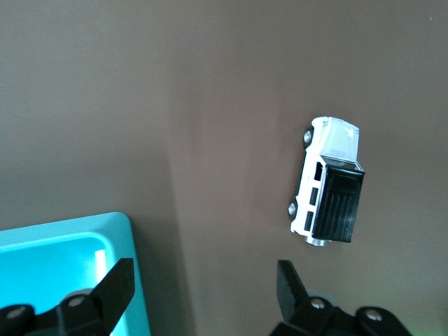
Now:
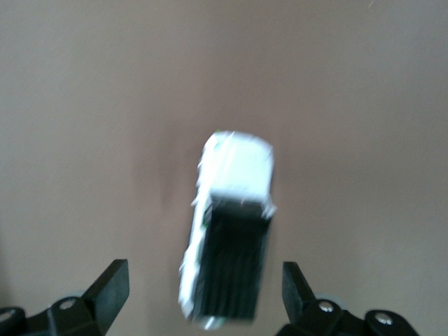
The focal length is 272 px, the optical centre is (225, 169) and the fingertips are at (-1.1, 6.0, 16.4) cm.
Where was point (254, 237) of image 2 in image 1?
[353, 187]
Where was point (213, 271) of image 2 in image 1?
[326, 207]
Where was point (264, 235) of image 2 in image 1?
[360, 186]
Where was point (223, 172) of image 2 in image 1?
[329, 143]
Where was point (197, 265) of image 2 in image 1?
[314, 204]
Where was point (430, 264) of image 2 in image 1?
out of view
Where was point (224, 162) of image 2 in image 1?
[329, 136]
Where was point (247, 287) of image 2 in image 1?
[347, 220]
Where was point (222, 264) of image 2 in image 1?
[332, 203]
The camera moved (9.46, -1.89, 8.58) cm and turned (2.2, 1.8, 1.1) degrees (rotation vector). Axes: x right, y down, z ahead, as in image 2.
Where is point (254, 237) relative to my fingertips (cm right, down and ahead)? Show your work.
In image 1: (353, 187)
Lens distortion: small
Without the rotation = (353, 187) rotated by (-2.2, -1.8, -1.1) degrees = (344, 195)
Disparity in x = 344 − 254 = 90 px
Pixels from centre = 344 − 225 = 119 px
Depth = (focal length × move right − pixels from centre × move ahead) ÷ disparity = (272 × 9.46 − 119 × 8.58) ÷ 90 = (2573.12 − 1021.02) ÷ 90 = 1552.1 ÷ 90 = 17.2 cm
Right of the camera = (x − centre x) × depth ÷ focal length = (254 − 225) × 17.2 ÷ 272 = 1.8 cm
Down from the camera = (y − centre y) × depth ÷ focal length = (237 − 169) × 17.2 ÷ 272 = 4.3 cm
Offset = (right, down, depth) − fingertips = (1.8, 4.3, 17.2) − (-1.1, 6.0, 16.4) = (2.9, -1.7, 0.8) cm
Would the fingertips close on that exact spot? maybe
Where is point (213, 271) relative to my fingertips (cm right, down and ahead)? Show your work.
In image 1: (326, 207)
Lens distortion: small
Without the rotation = (326, 207) rotated by (-2.2, -1.8, -1.1) degrees = (318, 215)
Disparity in x = 318 − 213 = 105 px
Pixels from centre = 318 − 225 = 93 px
Depth = (focal length × move right − pixels from centre × move ahead) ÷ disparity = (272 × 9.46 − 93 × 8.58) ÷ 105 = (2573.12 − 797.94) ÷ 105 = 1775.18 ÷ 105 = 16.9 cm
Right of the camera = (x − centre x) × depth ÷ focal length = (213 − 225) × 16.9 ÷ 272 = -0.7 cm
Down from the camera = (y − centre y) × depth ÷ focal length = (271 − 169) × 16.9 ÷ 272 = 6.3 cm
Offset = (right, down, depth) − fingertips = (-0.7, 6.3, 16.9) − (-1.1, 6.0, 16.4) = (0.4, 0.3, 0.5) cm
Would the fingertips close on that exact spot? yes
